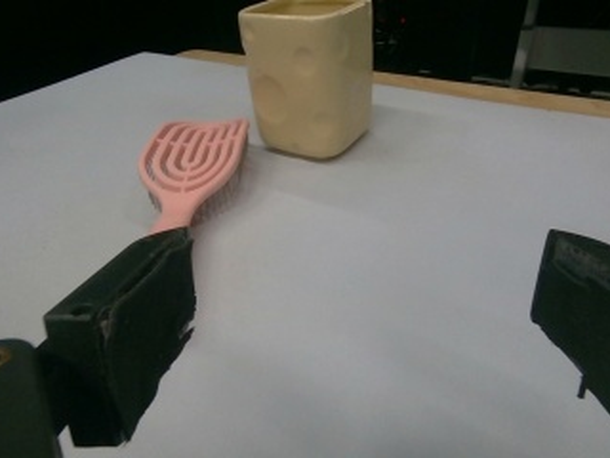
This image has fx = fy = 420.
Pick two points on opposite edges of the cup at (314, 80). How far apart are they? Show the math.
True size ≈ 10.0 cm
Edge pixels: (248, 80), (372, 80)
Size in pixels = 372 - 248 = 124 px
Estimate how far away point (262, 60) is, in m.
0.304
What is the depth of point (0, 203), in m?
0.328
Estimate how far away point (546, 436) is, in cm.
16.0
